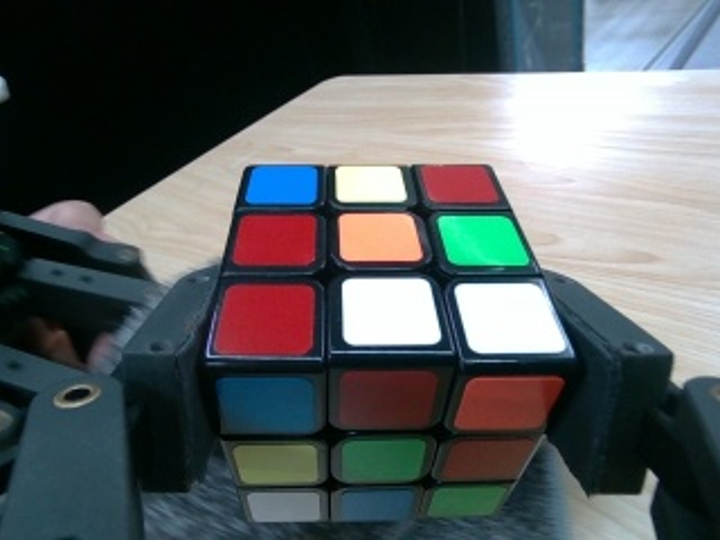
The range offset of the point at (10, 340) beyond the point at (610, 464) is 0.081 m.
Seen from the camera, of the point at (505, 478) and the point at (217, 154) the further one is the point at (217, 154).
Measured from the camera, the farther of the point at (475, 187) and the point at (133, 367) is the point at (475, 187).
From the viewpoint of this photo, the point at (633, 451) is 0.075 m away.
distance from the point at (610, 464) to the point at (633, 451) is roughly 0.004 m
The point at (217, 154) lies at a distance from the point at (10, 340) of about 0.428 m.
